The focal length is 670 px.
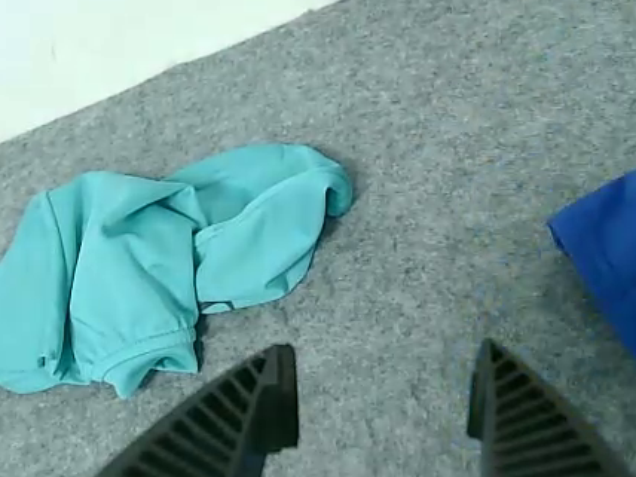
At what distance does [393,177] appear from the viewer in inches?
15.86

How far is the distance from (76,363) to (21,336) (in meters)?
0.035

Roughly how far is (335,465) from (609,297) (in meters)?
0.157

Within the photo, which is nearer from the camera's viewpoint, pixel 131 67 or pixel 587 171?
pixel 587 171

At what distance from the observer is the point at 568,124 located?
1.261 feet

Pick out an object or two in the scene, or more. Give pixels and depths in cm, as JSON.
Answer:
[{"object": "crumpled teal shirt", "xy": [147, 266], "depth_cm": 36.7}]

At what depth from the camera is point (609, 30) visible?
406mm

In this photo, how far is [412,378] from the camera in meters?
0.344

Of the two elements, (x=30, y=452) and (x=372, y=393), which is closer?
(x=372, y=393)

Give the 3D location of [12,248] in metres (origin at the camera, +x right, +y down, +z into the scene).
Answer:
(-0.195, 0.007, 0.437)

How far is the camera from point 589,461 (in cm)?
9.3

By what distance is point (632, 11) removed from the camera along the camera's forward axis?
1.337 feet

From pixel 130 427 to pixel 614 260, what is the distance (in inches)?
10.67

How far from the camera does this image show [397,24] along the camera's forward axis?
1.505 feet

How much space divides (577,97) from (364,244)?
0.151 m

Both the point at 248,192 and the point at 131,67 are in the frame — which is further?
the point at 131,67

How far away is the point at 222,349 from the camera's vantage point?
0.383 meters

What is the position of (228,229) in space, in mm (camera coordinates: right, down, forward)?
(-50, -5, 377)
